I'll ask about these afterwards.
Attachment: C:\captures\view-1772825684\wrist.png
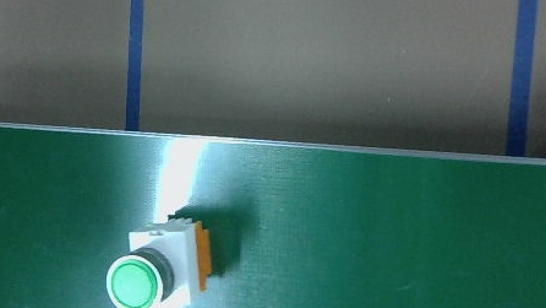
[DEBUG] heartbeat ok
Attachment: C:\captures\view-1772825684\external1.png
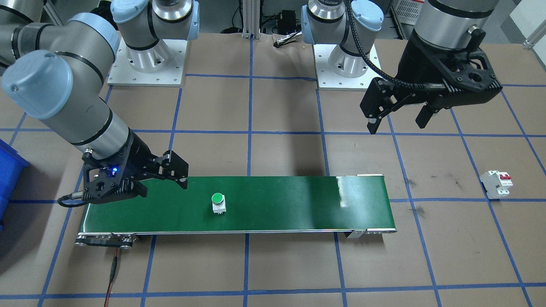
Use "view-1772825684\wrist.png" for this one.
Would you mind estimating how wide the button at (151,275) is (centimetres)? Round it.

3 centimetres

